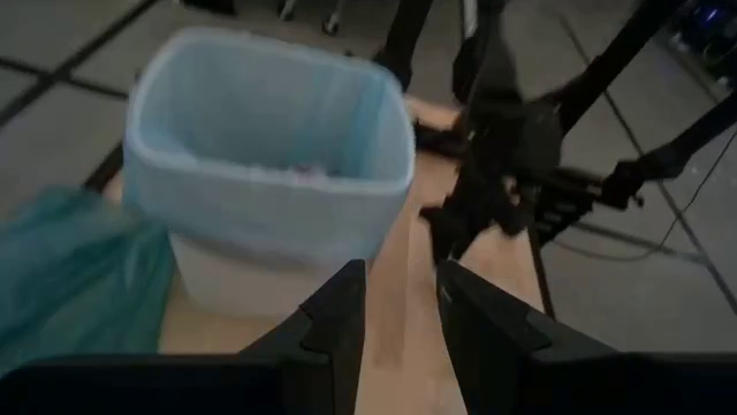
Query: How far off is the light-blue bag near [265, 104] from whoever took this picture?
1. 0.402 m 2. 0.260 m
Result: 1. 0.402 m
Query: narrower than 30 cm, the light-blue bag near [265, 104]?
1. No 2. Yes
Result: 2. Yes
